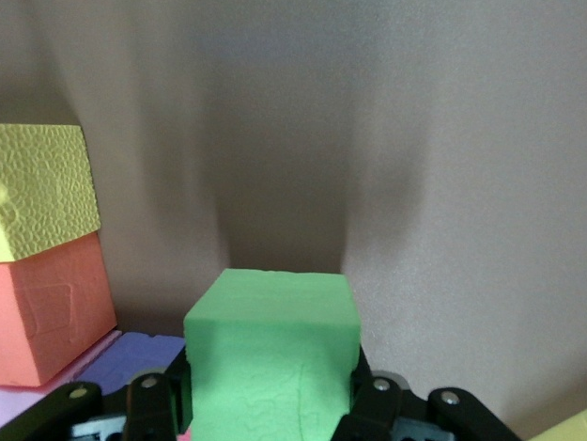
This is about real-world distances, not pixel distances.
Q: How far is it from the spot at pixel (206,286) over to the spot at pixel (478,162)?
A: approx. 15.9 cm
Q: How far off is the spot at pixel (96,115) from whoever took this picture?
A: approx. 19.7 cm
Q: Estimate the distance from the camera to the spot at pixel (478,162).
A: approx. 17.3 cm
